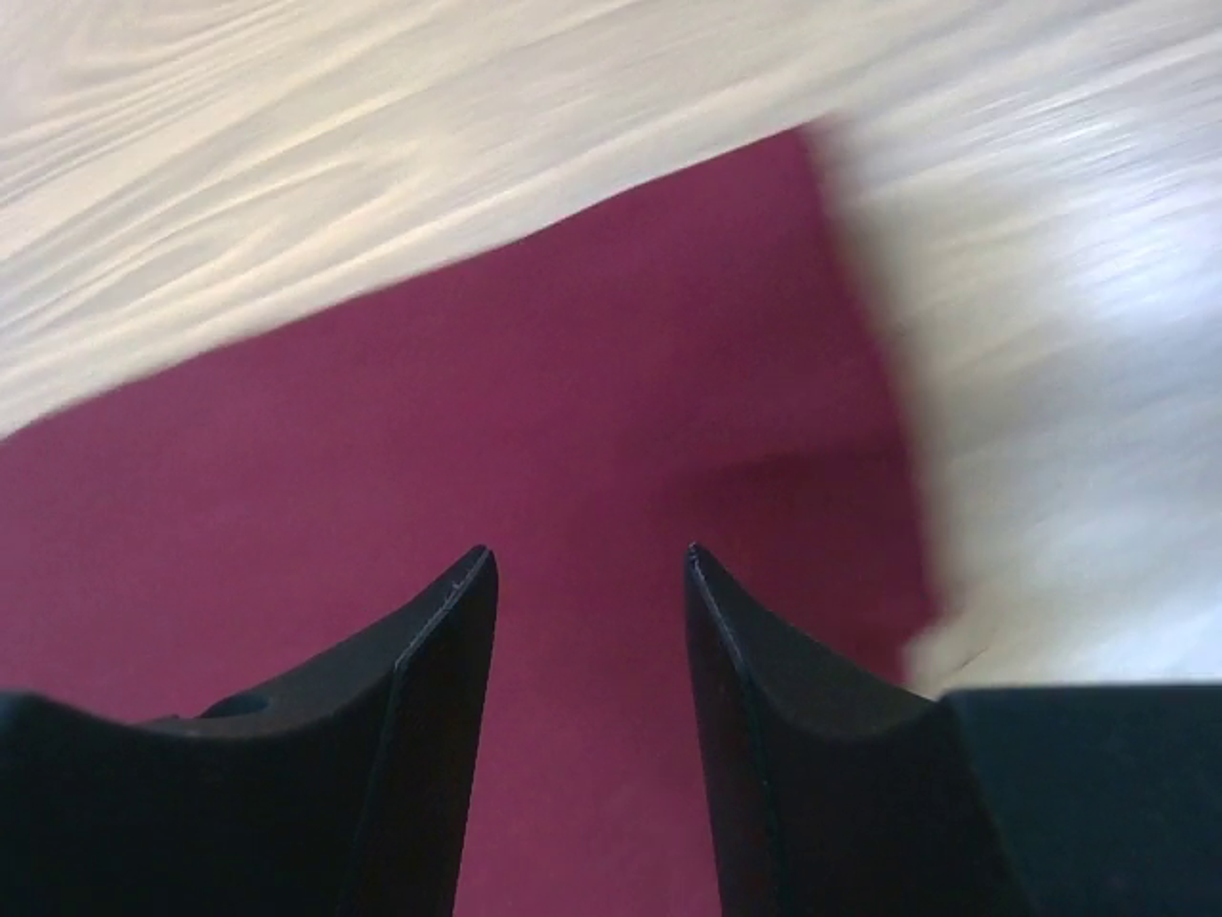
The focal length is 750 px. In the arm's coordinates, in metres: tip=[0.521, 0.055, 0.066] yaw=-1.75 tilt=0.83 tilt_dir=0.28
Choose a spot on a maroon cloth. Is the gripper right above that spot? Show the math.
Maroon cloth: at (642, 381)
Spot straight below the gripper: (667, 518)
Error right in the image ≈ -0.005 m
Error up in the image ≈ 0.034 m
Image right, in the arm's axes = (cos(yaw), sin(yaw)) = (cos(-1.75), sin(-1.75)) = (-0.178, -0.984)
Image up, in the arm's axes = (-sin(yaw), cos(yaw)) = (0.984, -0.178)
Move = error right * image right + error up * image up = -0.005 * (-0.178, -0.984) + 0.034 * (0.984, -0.178) = (0.034, -0.001) m
Target = tip + move = (0.521, 0.055) + (0.034, -0.001) = (0.555, 0.054) m
Length of the move = sqrt(0.034^2 + (-0.001)^2) = 0.034 m
Lined up (within 0.02 m)? 0.034 >= 0.02, so no
